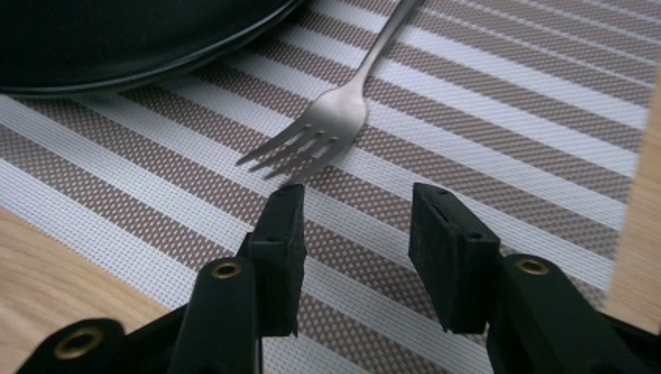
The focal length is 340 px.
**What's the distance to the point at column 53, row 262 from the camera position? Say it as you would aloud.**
Twelve centimetres.

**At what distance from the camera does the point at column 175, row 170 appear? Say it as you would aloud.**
Thirteen centimetres.

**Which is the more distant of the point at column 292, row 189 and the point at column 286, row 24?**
The point at column 286, row 24.

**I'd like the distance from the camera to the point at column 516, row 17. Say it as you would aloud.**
Fifteen centimetres.

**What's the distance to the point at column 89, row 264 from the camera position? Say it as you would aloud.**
Twelve centimetres.

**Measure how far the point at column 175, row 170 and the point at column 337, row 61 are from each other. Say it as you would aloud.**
Eight centimetres.

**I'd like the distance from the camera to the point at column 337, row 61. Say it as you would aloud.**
Fifteen centimetres.

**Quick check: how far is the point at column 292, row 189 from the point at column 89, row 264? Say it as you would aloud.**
Eight centimetres.

